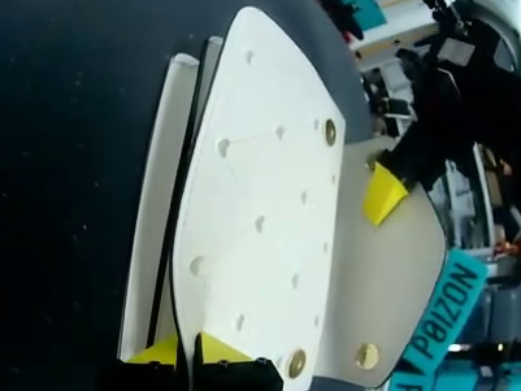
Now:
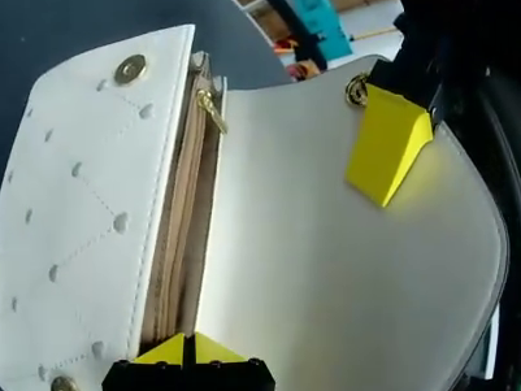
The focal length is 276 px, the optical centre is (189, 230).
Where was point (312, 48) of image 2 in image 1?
[348, 18]
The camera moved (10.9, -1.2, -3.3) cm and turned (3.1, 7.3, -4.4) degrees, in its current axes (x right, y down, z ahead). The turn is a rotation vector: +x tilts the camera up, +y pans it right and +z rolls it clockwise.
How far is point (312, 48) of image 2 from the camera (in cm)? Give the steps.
Same point in image 1: (348, 18)
Lens distortion: too large to triangulate
Depth by eye ~ 100.8 cm
